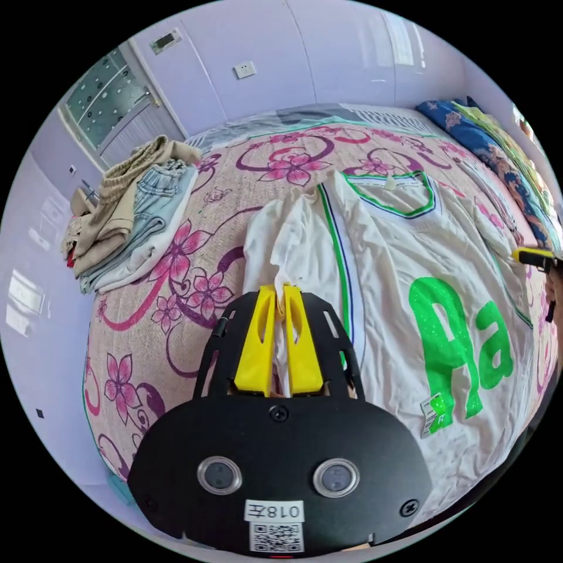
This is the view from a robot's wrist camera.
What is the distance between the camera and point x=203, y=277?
30.2 centimeters
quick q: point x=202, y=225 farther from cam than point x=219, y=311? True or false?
True
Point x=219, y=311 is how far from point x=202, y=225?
23.3 centimeters
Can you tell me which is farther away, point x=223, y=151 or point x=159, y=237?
Point x=223, y=151
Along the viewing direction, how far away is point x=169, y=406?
20.8 centimeters
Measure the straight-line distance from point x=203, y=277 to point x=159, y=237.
15.5 centimeters
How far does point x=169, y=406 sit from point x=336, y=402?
32.7 centimeters
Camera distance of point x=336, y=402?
5.0 centimeters
